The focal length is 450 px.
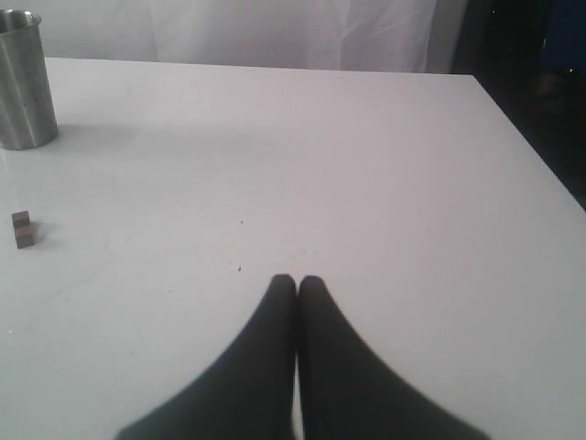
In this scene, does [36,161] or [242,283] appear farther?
[36,161]

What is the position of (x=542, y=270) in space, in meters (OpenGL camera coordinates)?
(0.203, -0.057, -0.369)

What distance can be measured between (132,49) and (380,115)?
0.439m

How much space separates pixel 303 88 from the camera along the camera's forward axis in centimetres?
67.2

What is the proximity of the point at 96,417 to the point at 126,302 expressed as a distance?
0.279 ft

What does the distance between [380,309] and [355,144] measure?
9.89 inches

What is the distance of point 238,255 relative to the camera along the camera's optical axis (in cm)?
37.3

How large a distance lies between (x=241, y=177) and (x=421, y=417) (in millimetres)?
418

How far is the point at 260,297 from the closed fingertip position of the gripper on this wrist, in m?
0.221

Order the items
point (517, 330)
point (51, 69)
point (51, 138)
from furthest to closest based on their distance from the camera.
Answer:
point (51, 69), point (51, 138), point (517, 330)

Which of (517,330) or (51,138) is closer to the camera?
(517,330)

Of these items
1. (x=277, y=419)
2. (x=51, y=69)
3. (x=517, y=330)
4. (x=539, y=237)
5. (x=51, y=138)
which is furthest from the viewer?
(x=51, y=69)

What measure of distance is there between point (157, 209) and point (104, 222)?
0.046 m

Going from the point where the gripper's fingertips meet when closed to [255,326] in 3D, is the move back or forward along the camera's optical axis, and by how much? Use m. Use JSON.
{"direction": "back", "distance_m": 0.031}

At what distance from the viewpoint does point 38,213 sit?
1.341ft

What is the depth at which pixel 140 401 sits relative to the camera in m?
0.267

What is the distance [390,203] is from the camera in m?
0.440

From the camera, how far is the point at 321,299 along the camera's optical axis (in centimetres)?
10.3

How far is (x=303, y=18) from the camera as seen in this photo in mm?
736

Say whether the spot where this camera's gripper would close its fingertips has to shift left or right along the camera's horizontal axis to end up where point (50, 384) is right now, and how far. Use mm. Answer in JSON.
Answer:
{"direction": "left", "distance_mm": 147}

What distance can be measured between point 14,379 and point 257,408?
28.1 cm

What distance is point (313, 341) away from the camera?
8.6 centimetres

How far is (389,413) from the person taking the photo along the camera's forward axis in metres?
0.062

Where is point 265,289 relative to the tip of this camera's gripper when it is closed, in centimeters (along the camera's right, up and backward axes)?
(-2.2, -3.4, -22.3)

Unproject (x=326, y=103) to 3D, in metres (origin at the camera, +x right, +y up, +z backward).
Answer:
(0.048, 0.136, -0.631)

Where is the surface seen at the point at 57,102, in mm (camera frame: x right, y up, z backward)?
(-310, 129, -600)

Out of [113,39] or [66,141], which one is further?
[113,39]
